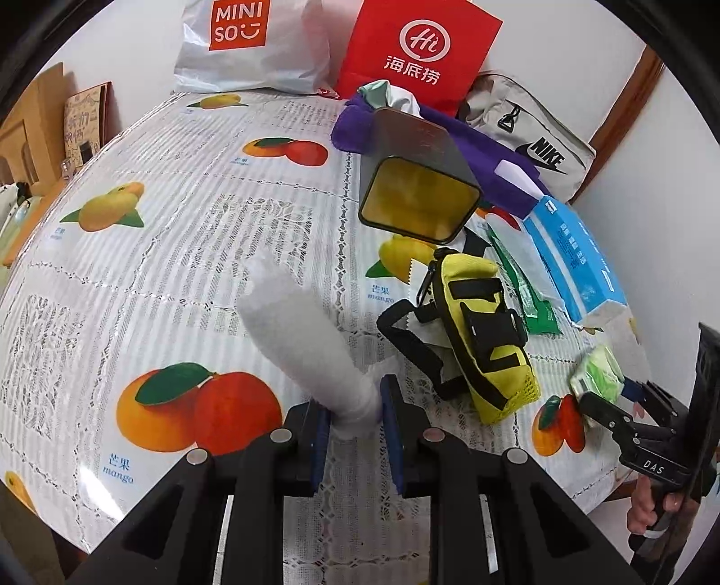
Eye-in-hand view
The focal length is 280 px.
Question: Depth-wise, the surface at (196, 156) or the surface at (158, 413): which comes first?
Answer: The surface at (158, 413).

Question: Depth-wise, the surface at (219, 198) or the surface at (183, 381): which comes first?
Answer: The surface at (183, 381).

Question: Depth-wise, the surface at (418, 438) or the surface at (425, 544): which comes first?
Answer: The surface at (418, 438).

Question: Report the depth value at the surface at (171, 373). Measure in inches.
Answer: 4 inches.

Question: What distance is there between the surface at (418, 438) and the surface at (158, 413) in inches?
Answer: 4 inches.

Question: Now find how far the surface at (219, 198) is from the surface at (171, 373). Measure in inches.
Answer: 5 inches.

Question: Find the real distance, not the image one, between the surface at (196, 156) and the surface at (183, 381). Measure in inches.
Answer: 8 inches.

